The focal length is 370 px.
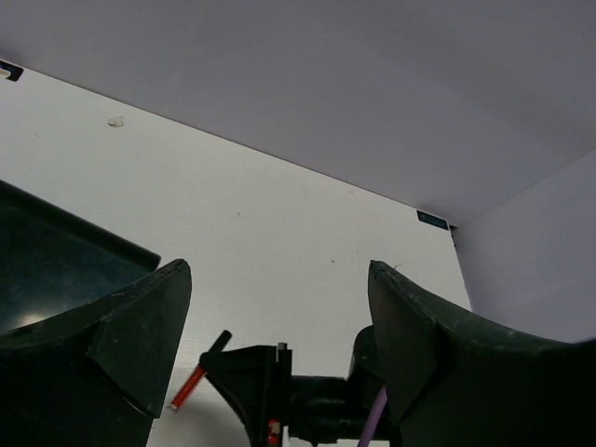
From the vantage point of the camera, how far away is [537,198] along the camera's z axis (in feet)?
2.79

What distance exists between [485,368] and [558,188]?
37.69 inches

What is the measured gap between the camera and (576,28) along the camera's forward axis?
0.56 metres

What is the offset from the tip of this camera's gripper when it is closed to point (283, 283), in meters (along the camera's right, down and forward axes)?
(-0.008, 0.082, 0.491)

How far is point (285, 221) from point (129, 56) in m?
0.39

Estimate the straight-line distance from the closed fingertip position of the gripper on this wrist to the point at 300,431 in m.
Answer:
0.25

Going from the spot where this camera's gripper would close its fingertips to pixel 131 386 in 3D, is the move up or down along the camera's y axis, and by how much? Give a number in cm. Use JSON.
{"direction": "down", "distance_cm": 2.5}

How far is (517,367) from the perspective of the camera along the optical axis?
0.162 feet

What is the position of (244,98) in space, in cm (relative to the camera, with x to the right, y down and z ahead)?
(-8.4, -23.2, 65.8)

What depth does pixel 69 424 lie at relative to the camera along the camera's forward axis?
7.3cm

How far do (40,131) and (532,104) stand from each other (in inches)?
33.41

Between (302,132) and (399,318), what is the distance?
0.66 meters

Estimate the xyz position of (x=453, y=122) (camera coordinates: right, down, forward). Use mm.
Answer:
(318, -204, 709)

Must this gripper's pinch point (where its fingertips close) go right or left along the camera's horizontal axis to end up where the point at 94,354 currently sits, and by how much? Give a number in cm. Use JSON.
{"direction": "left", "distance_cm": 3.7}

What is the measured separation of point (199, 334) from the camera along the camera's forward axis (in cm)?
52.8

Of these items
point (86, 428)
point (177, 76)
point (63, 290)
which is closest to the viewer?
point (86, 428)

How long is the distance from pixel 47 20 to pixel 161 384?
638 millimetres

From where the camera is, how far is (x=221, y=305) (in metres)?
0.57

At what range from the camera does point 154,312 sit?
0.11 meters

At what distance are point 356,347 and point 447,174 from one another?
0.65 m

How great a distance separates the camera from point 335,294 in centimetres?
68.4

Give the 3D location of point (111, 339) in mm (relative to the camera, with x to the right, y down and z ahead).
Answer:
(-42, 26, 85)

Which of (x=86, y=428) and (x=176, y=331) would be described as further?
(x=176, y=331)

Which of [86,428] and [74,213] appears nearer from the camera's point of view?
[86,428]

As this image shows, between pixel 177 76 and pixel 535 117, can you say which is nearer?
pixel 177 76

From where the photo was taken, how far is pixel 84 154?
0.58 meters

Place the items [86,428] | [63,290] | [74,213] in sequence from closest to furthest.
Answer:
[86,428] → [63,290] → [74,213]
